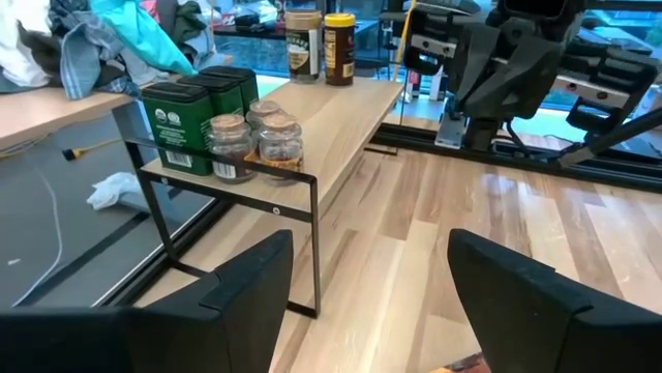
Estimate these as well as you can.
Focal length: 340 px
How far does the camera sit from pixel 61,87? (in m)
It's 1.038 m away.
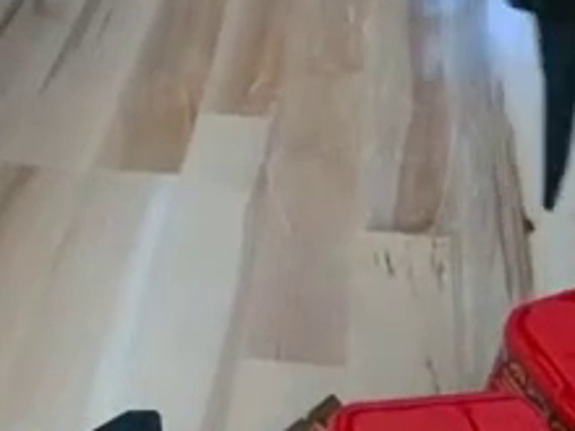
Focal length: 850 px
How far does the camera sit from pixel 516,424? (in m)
It's 0.215 m away.
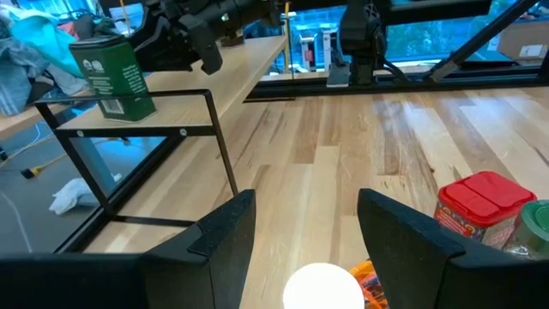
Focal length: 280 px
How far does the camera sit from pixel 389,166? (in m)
It's 0.411 m away.
